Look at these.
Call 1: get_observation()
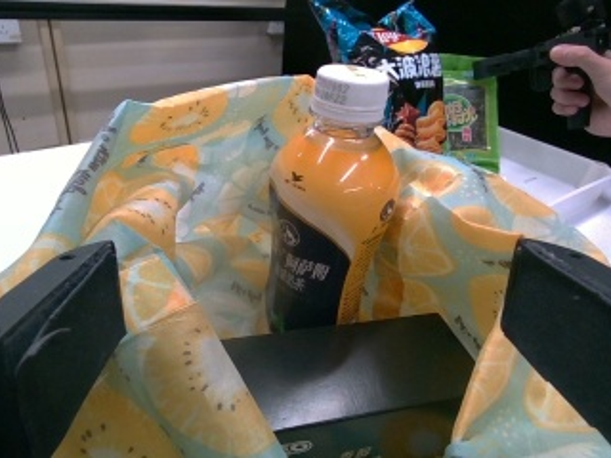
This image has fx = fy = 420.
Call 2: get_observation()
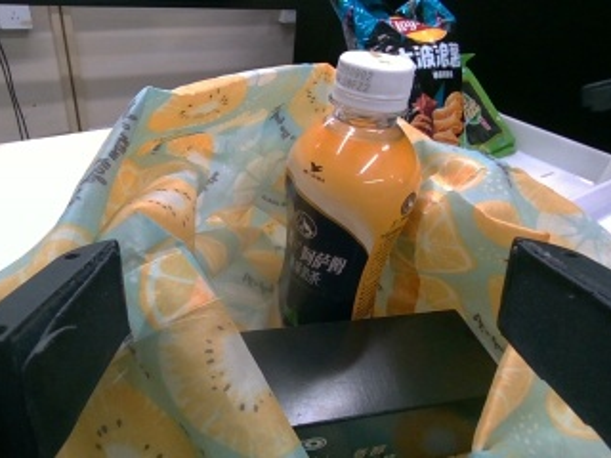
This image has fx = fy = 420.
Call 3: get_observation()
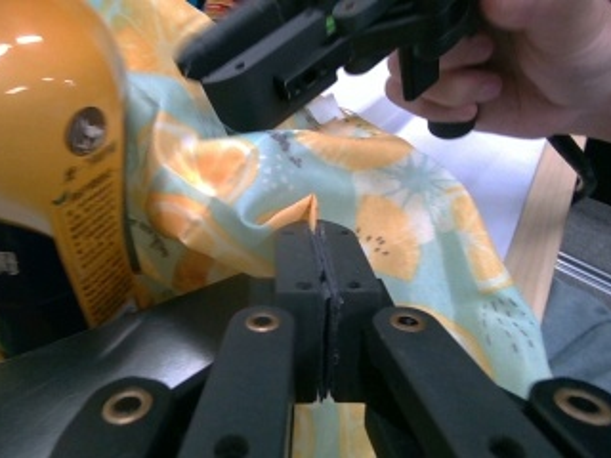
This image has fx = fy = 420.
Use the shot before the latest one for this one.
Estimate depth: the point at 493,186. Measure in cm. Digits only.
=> 17.6
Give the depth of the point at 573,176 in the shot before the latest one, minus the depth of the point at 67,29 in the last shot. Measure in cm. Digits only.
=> 45.8
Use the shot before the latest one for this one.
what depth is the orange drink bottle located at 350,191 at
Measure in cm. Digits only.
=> 16.9
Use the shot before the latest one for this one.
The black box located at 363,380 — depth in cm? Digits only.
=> 17.6
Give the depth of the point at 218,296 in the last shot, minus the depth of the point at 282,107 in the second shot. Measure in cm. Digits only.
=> -12.0
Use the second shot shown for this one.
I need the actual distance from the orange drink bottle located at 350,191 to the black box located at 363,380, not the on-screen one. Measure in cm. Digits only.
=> 7.9
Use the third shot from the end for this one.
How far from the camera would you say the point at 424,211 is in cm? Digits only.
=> 18.7
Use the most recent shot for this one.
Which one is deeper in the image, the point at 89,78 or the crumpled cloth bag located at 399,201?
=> crumpled cloth bag located at 399,201
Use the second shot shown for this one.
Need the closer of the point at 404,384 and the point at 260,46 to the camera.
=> point at 404,384
